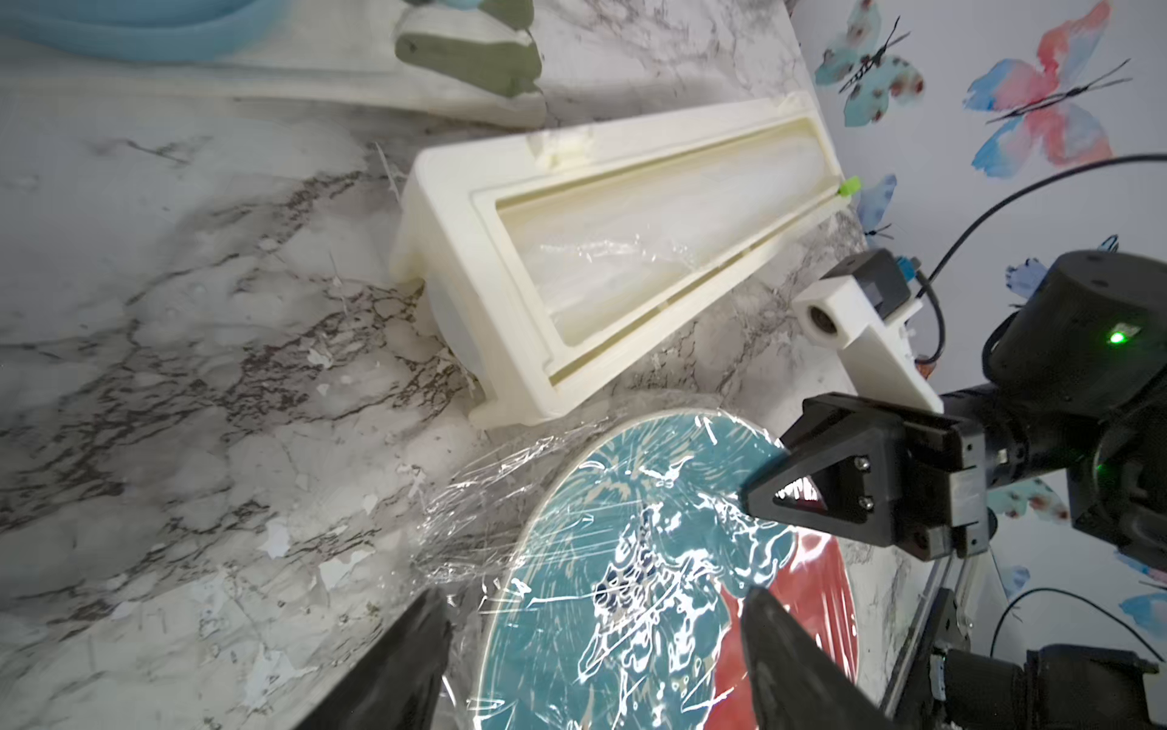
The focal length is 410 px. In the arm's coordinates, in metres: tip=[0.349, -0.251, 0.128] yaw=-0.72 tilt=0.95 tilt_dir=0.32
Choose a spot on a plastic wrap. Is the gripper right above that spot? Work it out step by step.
Plastic wrap: at (505, 499)
Spot straight below the gripper: (444, 560)
Error right in the image ≈ 0.027 m
Error up in the image ≈ 0.025 m
Image right, in the arm's axes = (cos(yaw), sin(yaw)) = (cos(-0.72), sin(-0.72)) = (0.752, -0.659)
Image up, in the arm's axes = (-sin(yaw), cos(yaw)) = (0.659, 0.752)
Move = error right × image right + error up × image up = 0.027 × (0.752, -0.659) + 0.025 × (0.659, 0.752) = (0.037, 0.001) m
New position = tip + move = (0.349, -0.251) + (0.037, 0.001) = (0.386, -0.250) m
Distance to move = √(0.037² + 0.001²) = 0.037 m
Lined up (within 0.02 m)? 0.037 ≥ 0.02, so no
